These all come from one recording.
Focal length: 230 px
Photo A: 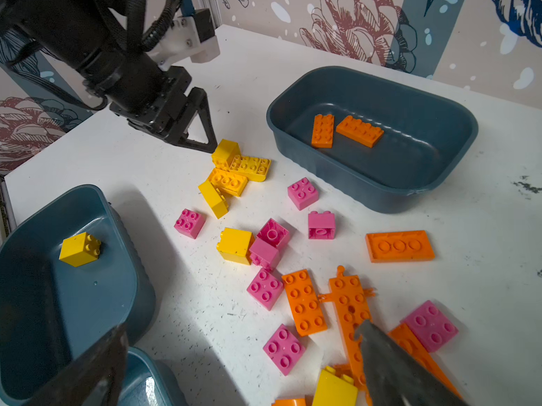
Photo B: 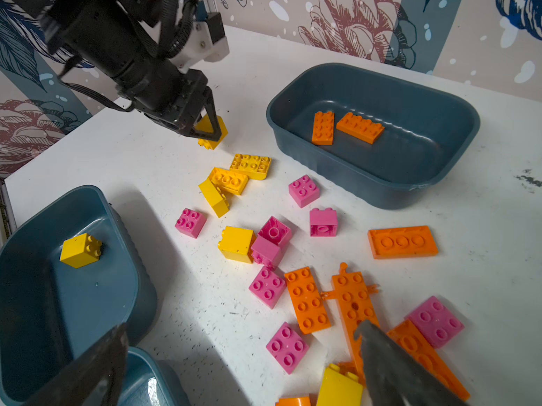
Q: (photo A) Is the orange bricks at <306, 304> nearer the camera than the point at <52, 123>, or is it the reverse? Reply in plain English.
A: Between the orange bricks at <306, 304> and the point at <52, 123>, the one closer to the camera is the orange bricks at <306, 304>.
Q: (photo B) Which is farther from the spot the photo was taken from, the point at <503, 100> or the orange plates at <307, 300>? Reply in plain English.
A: Between the point at <503, 100> and the orange plates at <307, 300>, the one lying at greater depth is the point at <503, 100>.
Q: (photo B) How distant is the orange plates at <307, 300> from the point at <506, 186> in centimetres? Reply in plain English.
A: The vector from the point at <506, 186> to the orange plates at <307, 300> has a length of 28 cm.
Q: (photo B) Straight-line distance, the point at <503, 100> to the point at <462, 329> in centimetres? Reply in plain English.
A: The Euclidean distance from the point at <503, 100> to the point at <462, 329> measures 34 cm.
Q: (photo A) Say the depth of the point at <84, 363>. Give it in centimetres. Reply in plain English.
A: The photo places the point at <84, 363> at a depth of 7 cm.
